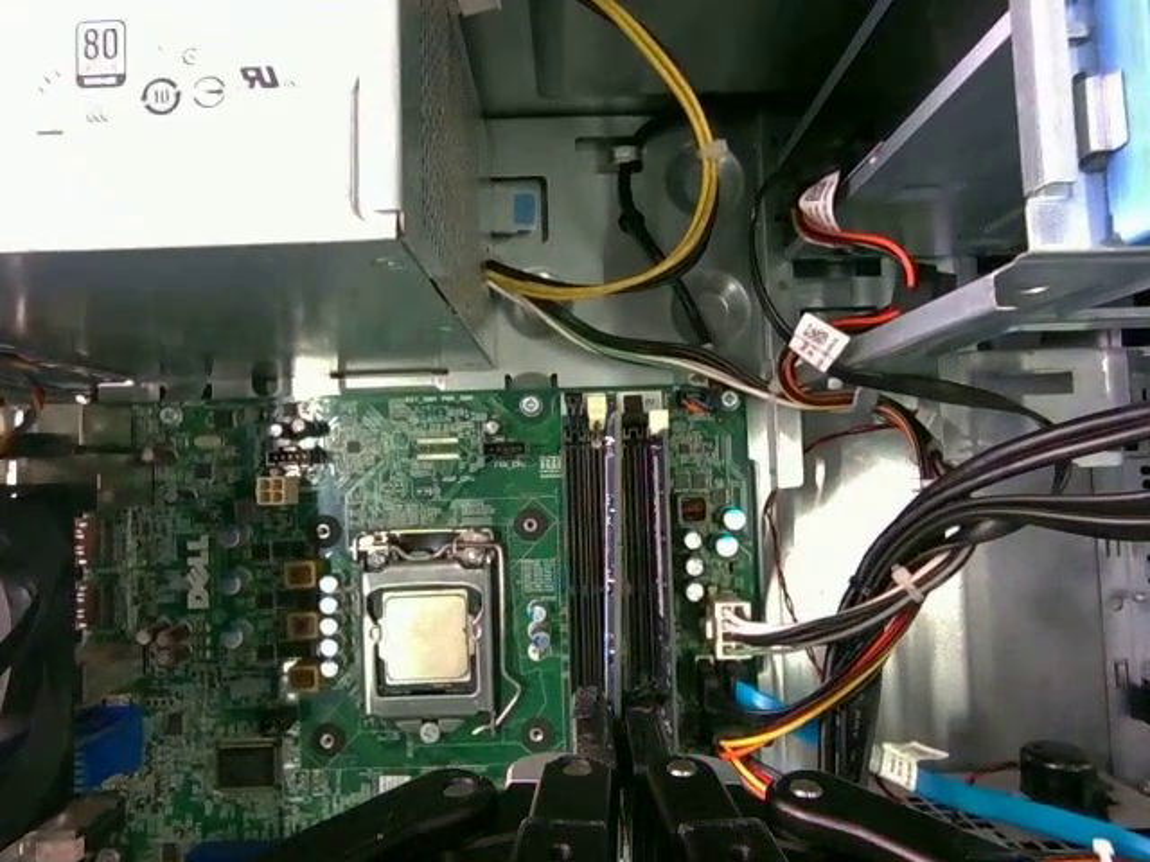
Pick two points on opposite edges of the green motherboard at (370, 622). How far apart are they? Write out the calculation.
Real size ≈ 17.1 cm
Edges: (87, 635), (568, 614)
Size in the image = √((568 − 87)² + (635 − 614)²) = 481 px
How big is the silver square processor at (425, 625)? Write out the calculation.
Real size ≈ 3.3 cm
Edges: (425, 591), (425, 685)
Size in the image = 685 − 591 = 94 px
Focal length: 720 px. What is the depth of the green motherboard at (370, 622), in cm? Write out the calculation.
Distance from the camera = focal length × real size / size in the image = 720 × 17.1 / 481 = 25.6 cm
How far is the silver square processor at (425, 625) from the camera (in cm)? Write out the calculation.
Distance from the camera = focal length × real size / size in the image = 720 × 3.3 / 94 = 25.3 cm
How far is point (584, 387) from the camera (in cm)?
26.2
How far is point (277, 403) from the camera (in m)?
0.261
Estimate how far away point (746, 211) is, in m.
0.276
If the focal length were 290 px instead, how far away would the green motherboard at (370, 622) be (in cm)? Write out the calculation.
Distance from the camera = focal length × real size / size in the image = 290 × 17.1 / 481 = 10.3 cm
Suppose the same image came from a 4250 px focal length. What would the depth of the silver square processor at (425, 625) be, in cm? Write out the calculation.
Distance from the camera = focal length × real size / size in the image = 4250 × 3.3 / 94 = 149.2 cm
